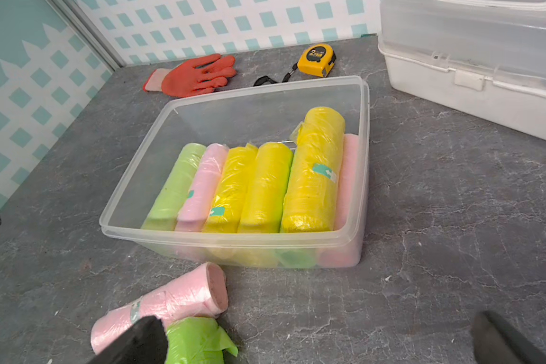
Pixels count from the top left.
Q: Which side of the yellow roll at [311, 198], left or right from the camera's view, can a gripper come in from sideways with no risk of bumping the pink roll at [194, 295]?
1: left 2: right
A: 2
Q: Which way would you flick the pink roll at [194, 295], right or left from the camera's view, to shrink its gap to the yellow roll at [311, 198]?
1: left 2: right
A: 2
